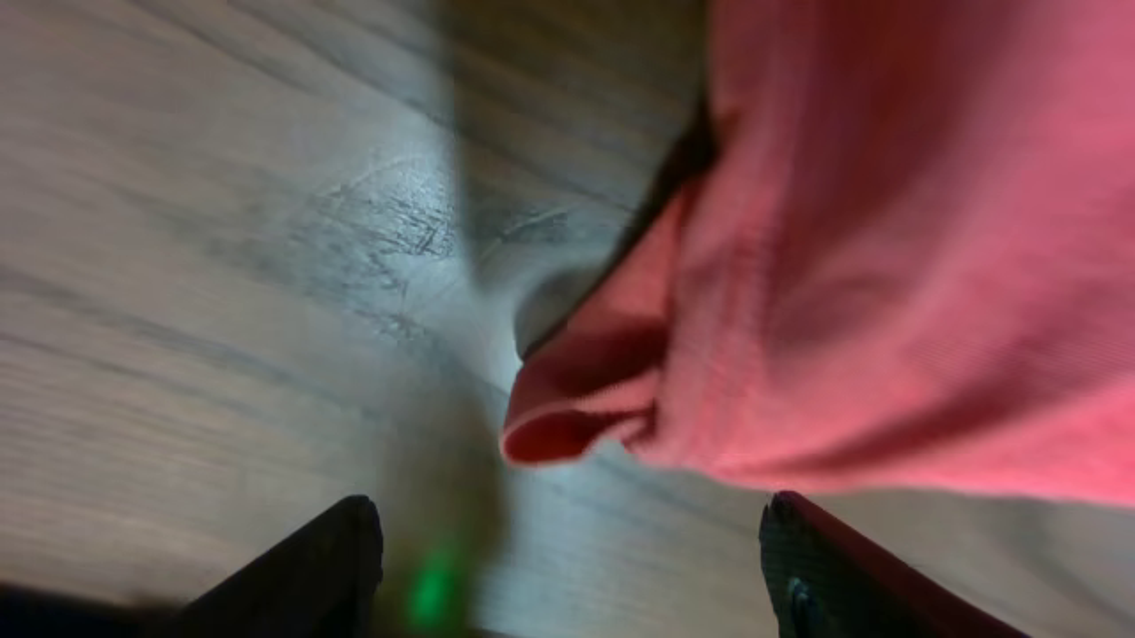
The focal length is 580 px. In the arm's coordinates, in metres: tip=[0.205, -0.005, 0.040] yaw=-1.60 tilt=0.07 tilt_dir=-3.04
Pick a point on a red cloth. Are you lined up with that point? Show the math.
Red cloth: pixel (853, 328)
Spot straight below the gripper: (567, 408)
Gap right in the picture ≈ 0.052 m
Gap up in the picture ≈ 0.024 m
Picture right, in the arm's axes = (cos(yaw), sin(yaw)) = (cos(-1.60), sin(-1.60)) = (-0.029, -1.000)
Picture up, in the arm's axes = (-sin(yaw), cos(yaw)) = (1.000, -0.029)
Move = gap right · picture right + gap up · picture up = 0.052 · (-0.029, -1.000) + 0.024 · (1.000, -0.029) = (0.022, -0.053) m
Target = tip + move = (0.205, -0.005) + (0.022, -0.053) = (0.227, -0.058) m
Length of the move = √(0.022² + (-0.053)²) = 0.057 m
Lined up (within 0.02 m)? 0.057 ≥ 0.02, so no
